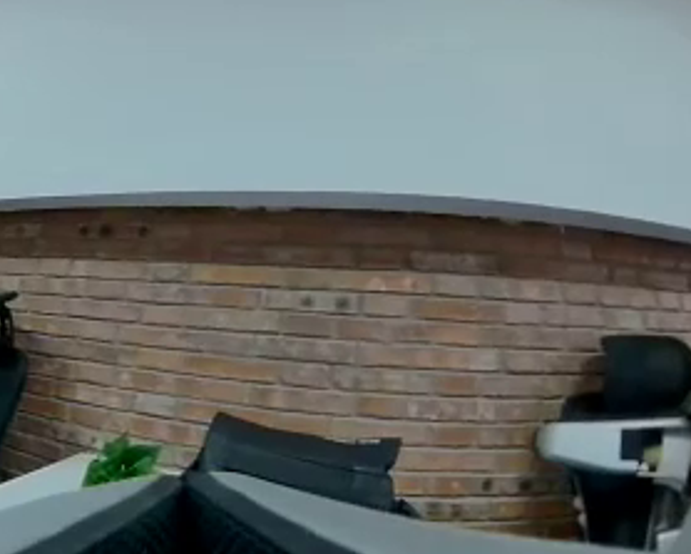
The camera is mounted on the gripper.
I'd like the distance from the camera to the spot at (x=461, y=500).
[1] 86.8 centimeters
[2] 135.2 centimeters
[1]
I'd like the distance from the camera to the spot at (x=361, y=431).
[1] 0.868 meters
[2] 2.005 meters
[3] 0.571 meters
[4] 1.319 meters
[1]
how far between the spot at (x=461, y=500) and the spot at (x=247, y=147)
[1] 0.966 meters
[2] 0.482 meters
[1]
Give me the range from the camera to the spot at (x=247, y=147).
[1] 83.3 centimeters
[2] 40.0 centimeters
[1]
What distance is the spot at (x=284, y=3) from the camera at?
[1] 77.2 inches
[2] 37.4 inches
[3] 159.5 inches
[2]
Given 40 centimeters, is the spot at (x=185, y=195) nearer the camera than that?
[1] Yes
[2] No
[2]
